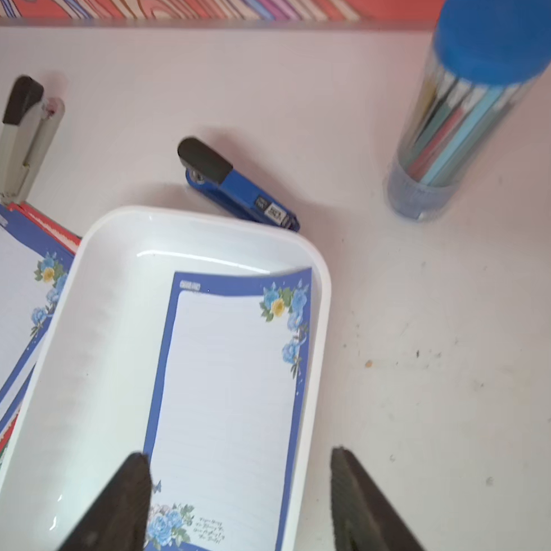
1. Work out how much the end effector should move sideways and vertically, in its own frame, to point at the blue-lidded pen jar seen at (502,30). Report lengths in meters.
right 0.149 meters, up 0.100 meters
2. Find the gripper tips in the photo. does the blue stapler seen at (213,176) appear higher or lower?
higher
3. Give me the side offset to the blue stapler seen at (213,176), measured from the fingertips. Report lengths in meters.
left 0.034 meters
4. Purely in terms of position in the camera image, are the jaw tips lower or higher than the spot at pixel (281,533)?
higher
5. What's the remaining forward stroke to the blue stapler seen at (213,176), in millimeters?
roughly 334 millimeters
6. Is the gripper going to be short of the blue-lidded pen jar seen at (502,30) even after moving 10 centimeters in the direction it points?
yes
